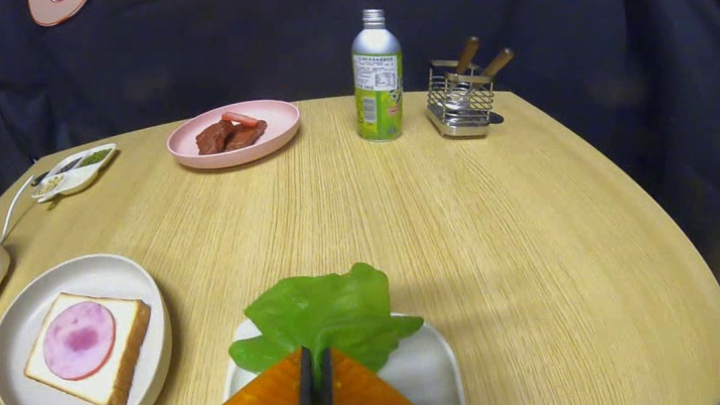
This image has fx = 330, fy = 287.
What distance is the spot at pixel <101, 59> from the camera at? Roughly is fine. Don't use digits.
Fifty-five centimetres.
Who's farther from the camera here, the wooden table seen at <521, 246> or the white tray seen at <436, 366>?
The wooden table.
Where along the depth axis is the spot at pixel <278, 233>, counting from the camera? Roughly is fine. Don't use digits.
Thirty centimetres.
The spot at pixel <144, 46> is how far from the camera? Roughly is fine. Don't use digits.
Fifty-five centimetres.
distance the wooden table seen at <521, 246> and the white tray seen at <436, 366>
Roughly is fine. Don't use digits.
Fifteen centimetres.
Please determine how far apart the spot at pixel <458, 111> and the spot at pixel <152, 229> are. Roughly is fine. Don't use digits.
Forty-two centimetres.
